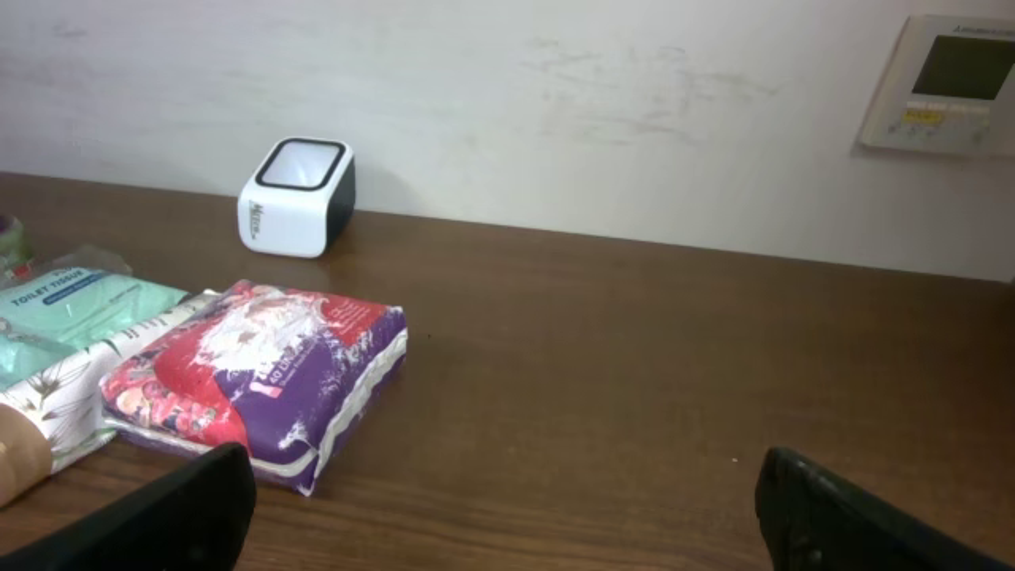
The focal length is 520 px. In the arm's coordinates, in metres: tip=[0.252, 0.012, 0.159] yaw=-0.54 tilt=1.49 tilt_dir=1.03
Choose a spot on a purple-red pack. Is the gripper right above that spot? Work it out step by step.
Purple-red pack: pixel (259, 378)
Going straight down, the gripper lands: below the picture
Error right in the picture ≈ -0.123 m
Error up in the picture ≈ 0.147 m
Picture right, in the arm's axes = (cos(yaw), sin(yaw)) = (cos(-0.54), sin(-0.54)) = (0.858, -0.514)
Picture up, in the arm's axes = (-sin(yaw), cos(yaw)) = (0.514, 0.858)
Move = error right × picture right + error up × picture up = -0.123 × (0.858, -0.514) + 0.147 × (0.514, 0.858) = (-0.030, 0.189) m
Goal = tip + move = (0.252, 0.012) + (-0.030, 0.189) = (0.222, 0.201) m
Length of the move = √((-0.030)² + 0.189²) = 0.191 m
Lined up (within 0.02 m)? 0.191 ≥ 0.02, so no
